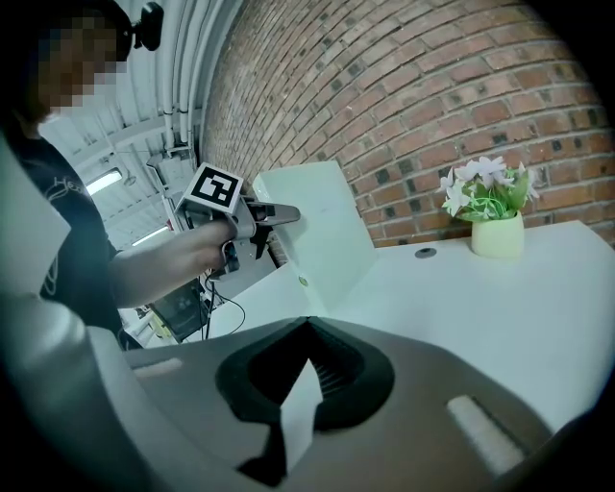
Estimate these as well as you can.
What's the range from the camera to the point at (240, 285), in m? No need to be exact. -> 1.00 metres
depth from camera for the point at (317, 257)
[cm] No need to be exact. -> 31 centimetres
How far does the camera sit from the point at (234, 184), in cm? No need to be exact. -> 19 centimetres
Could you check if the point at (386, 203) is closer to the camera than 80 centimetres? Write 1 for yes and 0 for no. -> 1
